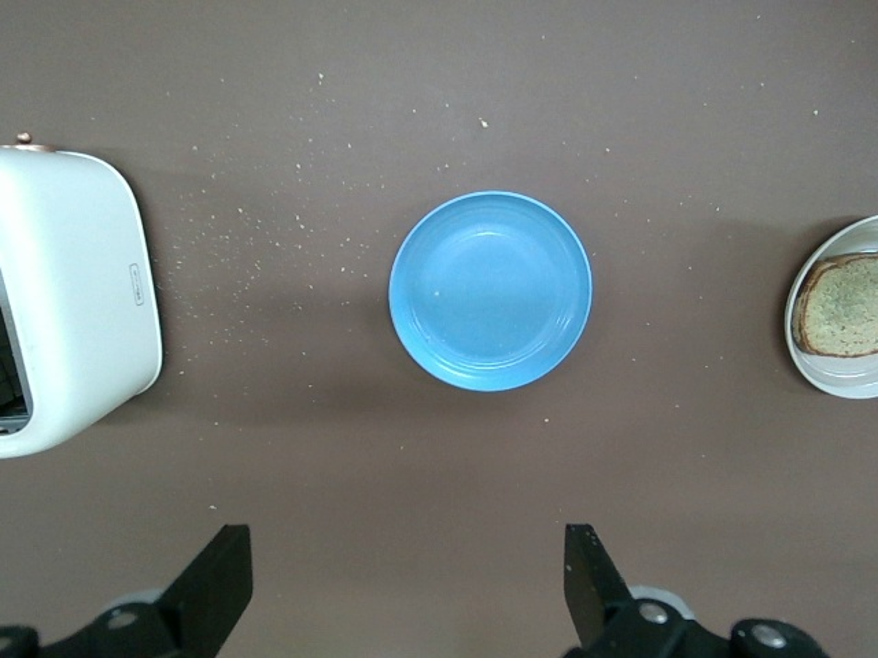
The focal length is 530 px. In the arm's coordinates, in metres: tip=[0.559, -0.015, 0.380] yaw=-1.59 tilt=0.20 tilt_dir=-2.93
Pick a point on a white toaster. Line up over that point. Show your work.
White toaster: pixel (80, 339)
Going straight down, the gripper lands at: (415, 291)
Offset right in the image ≈ -0.251 m
Offset up in the image ≈ -0.004 m
Image right, in the arm's axes = (cos(yaw), sin(yaw)) = (cos(-1.59), sin(-1.59)) = (-0.019, -1.000)
Image up, in the arm's axes = (-sin(yaw), cos(yaw)) = (1.000, -0.019)
Move = offset right × image right + offset up × image up = -0.251 × (-0.019, -1.000) + (-0.004) × (1.000, -0.019) = (0.001, 0.251) m
Goal = tip + move = (0.559, -0.015) + (0.001, 0.251) = (0.560, 0.236) m
Length of the move = √(0.001² + 0.251²) = 0.251 m
Lined up to begin with (within 0.02 m)? 0.251 ≥ 0.02, so no
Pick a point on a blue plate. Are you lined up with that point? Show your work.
Blue plate: pixel (491, 273)
Going straight down, the gripper lands at: (415, 291)
Offset right in the image ≈ 0.076 m
Offset up in the image ≈ 0.015 m
Image right, in the arm's axes = (cos(yaw), sin(yaw)) = (cos(-1.59), sin(-1.59)) = (-0.019, -1.000)
Image up, in the arm's axes = (-sin(yaw), cos(yaw)) = (1.000, -0.019)
Move = offset right × image right + offset up × image up = 0.076 × (-0.019, -1.000) + 0.015 × (1.000, -0.019) = (0.014, -0.076) m
Goal = tip + move = (0.559, -0.015) + (0.014, -0.076) = (0.573, -0.091) m
Length of the move = √(0.014² + (-0.076)²) = 0.077 m
Lined up (within 0.02 m)? 0.077 ≥ 0.02, so no
